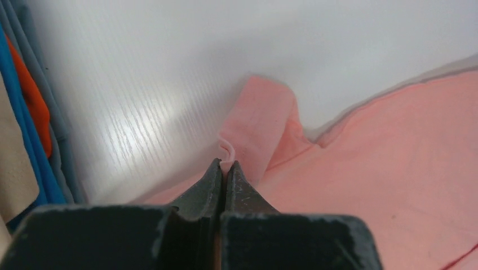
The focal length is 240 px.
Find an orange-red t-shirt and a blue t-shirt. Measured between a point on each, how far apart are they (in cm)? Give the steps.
Orange-red t-shirt: pixel (33, 95), depth ≈ 16.9 cm
Blue t-shirt: pixel (30, 146), depth ≈ 15.6 cm
Difference in the image plane ≈ 3.7 cm
Depth difference = 16.9 − 15.6 = 1.3 cm
Distance = √(difference in the image plane² + depth difference²) = √(3.7² + 1.3²) = 3.9 cm
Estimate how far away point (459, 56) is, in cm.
26.6
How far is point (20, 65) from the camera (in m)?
0.17
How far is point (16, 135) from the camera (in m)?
0.14
